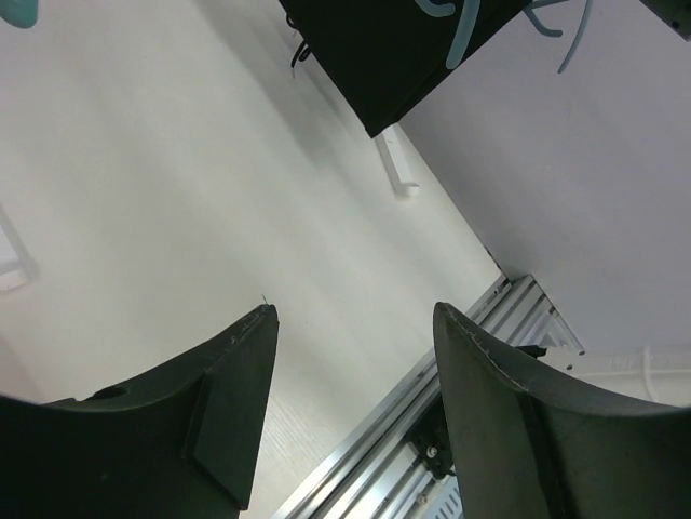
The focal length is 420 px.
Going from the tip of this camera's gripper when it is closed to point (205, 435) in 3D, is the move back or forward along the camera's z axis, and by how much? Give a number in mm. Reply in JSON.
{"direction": "back", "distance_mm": 68}

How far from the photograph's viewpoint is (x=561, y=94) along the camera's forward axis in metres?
0.606

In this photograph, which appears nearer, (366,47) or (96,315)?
(96,315)

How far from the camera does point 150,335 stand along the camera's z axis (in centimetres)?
41.1

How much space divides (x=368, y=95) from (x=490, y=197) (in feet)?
1.097

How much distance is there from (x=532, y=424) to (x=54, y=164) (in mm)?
502

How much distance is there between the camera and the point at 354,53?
51.3 centimetres

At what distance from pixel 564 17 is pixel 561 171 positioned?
0.699 feet

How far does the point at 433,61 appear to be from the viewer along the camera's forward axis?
0.463 m

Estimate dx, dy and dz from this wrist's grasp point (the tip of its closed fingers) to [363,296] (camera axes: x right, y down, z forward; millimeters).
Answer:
(15, 29, 413)

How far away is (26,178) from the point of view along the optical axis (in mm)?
405

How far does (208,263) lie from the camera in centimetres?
46.9

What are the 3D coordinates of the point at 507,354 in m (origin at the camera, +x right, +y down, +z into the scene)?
(0.035, 0.021, 0.095)

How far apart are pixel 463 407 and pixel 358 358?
16.86 inches

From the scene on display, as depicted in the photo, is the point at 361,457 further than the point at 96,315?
Yes

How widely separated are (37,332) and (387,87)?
0.440 meters

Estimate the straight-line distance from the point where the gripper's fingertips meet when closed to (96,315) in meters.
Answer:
0.345

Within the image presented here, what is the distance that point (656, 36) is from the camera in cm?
51.2

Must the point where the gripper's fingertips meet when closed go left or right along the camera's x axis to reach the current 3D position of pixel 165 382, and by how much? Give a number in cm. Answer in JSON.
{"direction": "left", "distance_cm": 3.7}

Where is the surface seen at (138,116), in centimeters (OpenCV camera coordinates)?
(-24.9, -16.8, 49.0)

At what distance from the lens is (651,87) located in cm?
53.6

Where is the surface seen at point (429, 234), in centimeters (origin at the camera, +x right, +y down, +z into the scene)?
(12.5, -4.2, 67.4)

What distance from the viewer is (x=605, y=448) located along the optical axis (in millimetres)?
48

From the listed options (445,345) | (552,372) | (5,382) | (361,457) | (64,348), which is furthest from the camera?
(361,457)

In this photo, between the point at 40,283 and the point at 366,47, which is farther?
the point at 366,47

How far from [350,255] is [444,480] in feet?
1.008

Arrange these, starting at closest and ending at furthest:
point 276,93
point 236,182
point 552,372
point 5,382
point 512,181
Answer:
point 552,372 < point 5,382 < point 236,182 < point 276,93 < point 512,181
